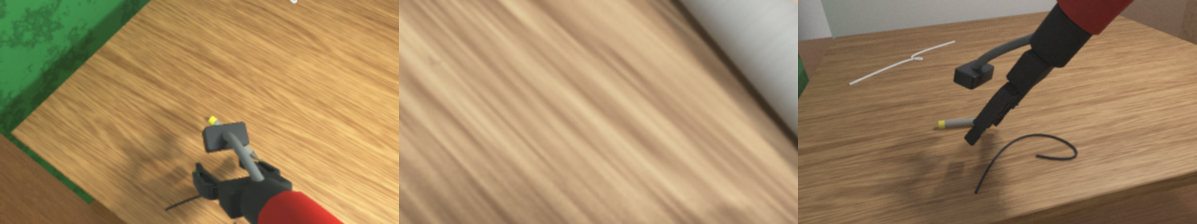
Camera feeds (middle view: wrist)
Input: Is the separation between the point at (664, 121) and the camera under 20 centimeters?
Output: yes
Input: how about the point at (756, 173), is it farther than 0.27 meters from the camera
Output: no
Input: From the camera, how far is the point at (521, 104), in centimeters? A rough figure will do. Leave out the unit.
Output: 12
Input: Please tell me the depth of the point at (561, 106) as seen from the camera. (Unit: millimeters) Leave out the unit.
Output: 119
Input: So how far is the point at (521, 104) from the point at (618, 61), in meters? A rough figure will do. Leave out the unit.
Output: 0.02
